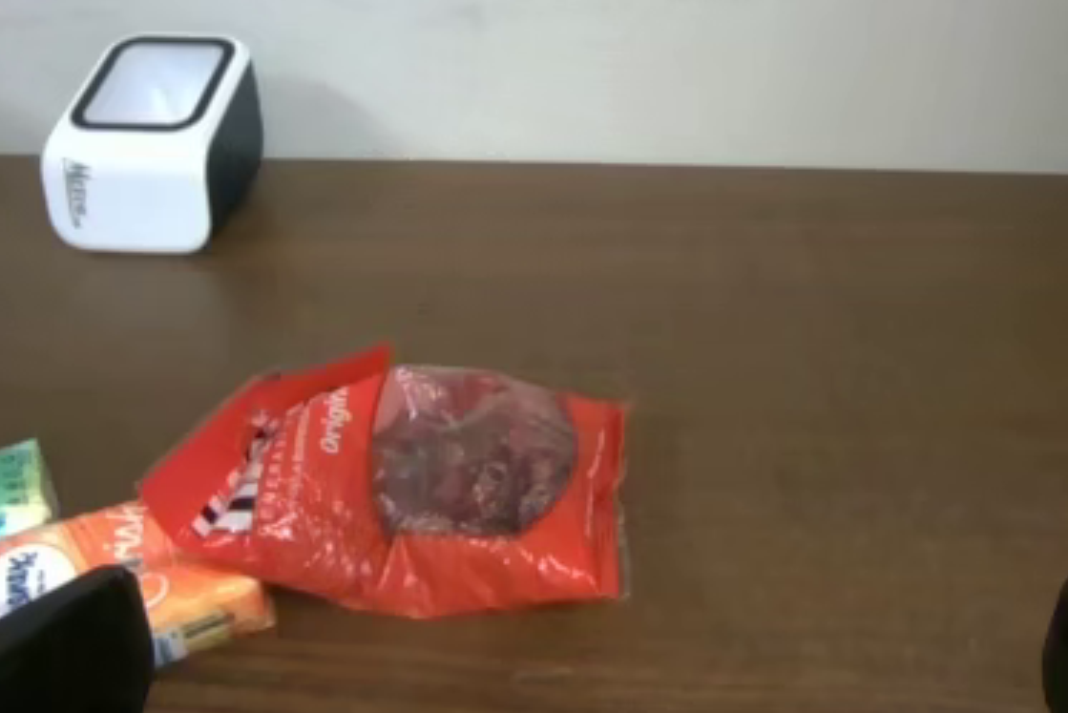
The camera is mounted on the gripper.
Measure the width of the red bag from the image. Round it. Spell it out.
Answer:
Three inches
i need the depth for the red bag
Round it. Spell it out.
Answer:
Twelve inches
What's the real length of the red bag, longest dimension? Round it. Spell it out.
Answer:
Six inches
